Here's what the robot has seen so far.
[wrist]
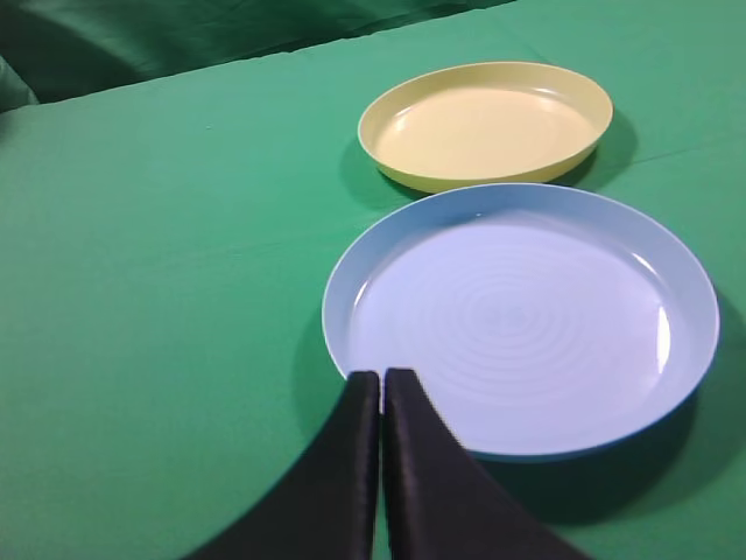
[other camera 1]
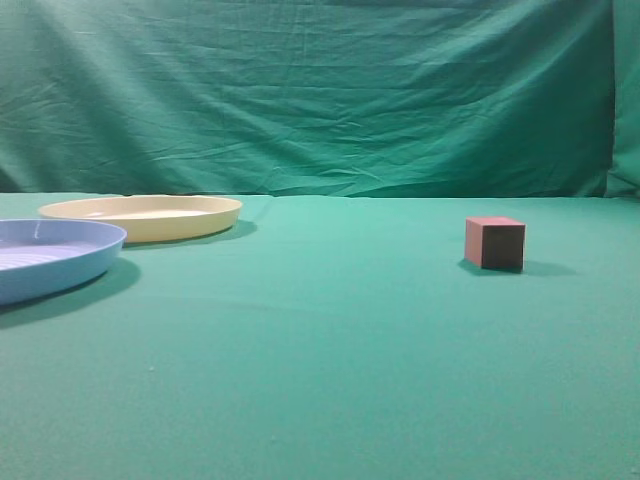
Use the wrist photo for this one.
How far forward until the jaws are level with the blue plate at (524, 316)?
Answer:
18.7cm.
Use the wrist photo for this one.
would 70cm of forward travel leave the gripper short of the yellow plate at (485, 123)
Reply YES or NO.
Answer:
NO.
